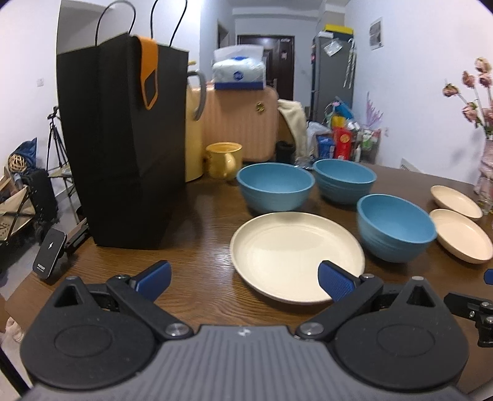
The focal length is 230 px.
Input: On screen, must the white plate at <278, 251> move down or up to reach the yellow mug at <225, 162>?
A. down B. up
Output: B
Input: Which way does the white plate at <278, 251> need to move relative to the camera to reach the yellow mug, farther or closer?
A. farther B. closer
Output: A
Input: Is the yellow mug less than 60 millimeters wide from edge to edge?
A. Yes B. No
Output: B
